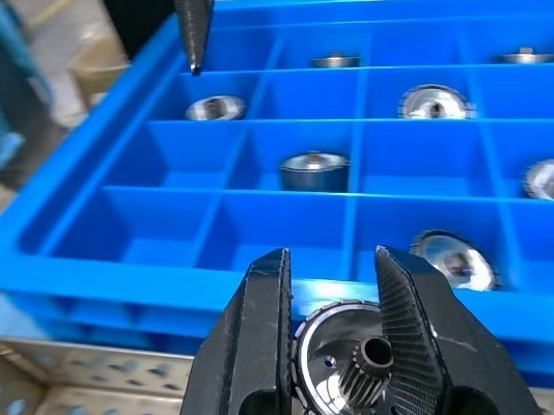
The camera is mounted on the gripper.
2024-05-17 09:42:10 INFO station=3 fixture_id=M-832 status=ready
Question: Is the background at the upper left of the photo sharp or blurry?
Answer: Blurry

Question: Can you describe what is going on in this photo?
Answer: A black two-fingered gripper is holding a round metal part in front of a blue tray divided into compartments. Some compartments hold similar shiny metal parts, while others are empty. A perforated metal surface is visible at the bottom left.

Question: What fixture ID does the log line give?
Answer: The fixture ID in the log line is M-832.

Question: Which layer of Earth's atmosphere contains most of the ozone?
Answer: The stratosphere

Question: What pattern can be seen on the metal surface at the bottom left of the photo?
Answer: It has a pattern of punched holes.

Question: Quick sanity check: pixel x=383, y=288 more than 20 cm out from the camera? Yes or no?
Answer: No

